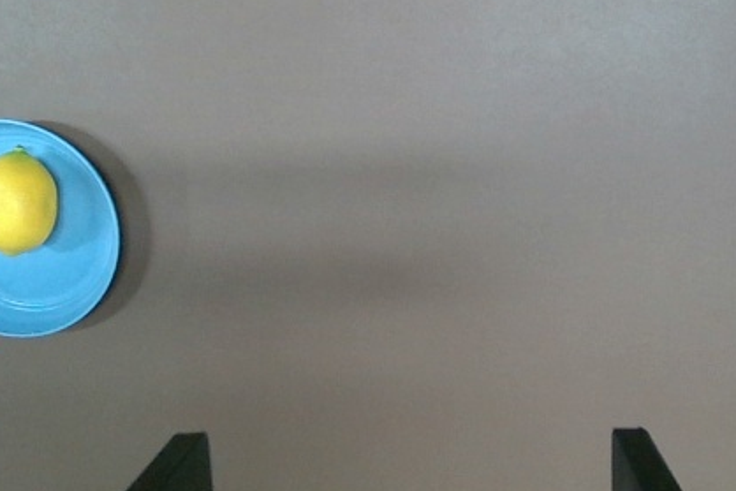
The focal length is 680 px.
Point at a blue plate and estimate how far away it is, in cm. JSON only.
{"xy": [37, 293], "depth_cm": 62.1}
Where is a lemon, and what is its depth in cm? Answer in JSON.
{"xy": [14, 197], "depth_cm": 56.0}
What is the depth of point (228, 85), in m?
0.594
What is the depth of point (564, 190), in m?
0.596
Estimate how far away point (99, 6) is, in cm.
58.7
